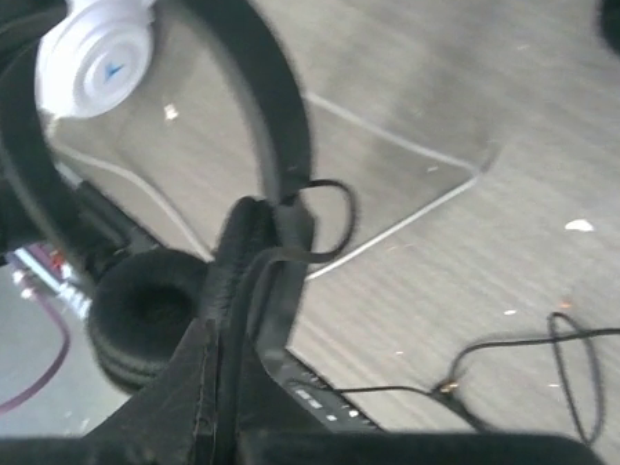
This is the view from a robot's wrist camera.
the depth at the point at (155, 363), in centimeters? 23.5 cm
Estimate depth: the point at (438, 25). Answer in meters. 0.340 m
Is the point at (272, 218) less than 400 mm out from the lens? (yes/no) yes
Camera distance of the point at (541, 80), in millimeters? 325 mm
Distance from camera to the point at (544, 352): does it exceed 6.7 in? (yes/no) yes
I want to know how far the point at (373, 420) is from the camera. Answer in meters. 0.430 m
